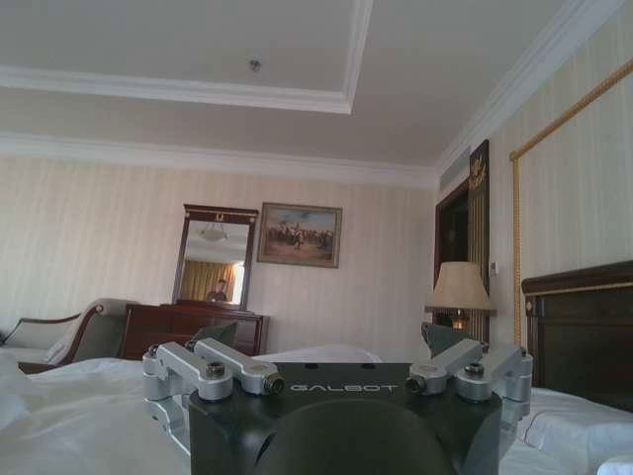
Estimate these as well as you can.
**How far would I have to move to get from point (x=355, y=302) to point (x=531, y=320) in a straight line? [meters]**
1.93 m

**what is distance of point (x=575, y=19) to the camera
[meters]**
1.85 m

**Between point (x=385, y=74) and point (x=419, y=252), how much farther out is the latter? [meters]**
1.27 m

